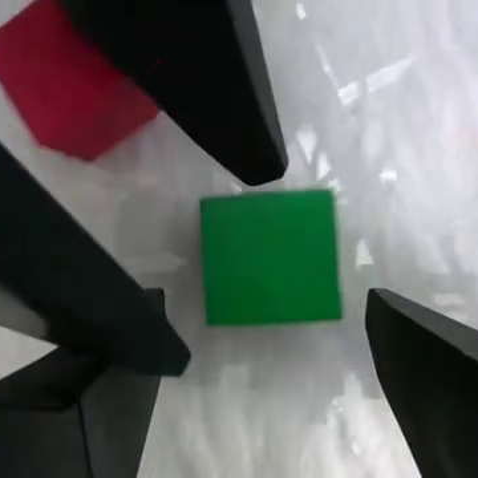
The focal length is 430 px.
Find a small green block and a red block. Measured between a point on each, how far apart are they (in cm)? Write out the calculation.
Small green block: pixel (270, 256), depth ≈ 11.0 cm
Red block: pixel (68, 85), depth ≈ 10.7 cm
Offset across the image ≈ 6.6 cm
Depth offset = 11.0 - 10.7 = 0.3 cm
Straight-line distance = √(offset across the image² + depth offset²) = √(6.6² + 0.3²) = 6.6 cm
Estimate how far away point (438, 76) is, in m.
0.12
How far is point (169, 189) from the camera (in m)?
0.14
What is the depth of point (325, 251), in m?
0.11
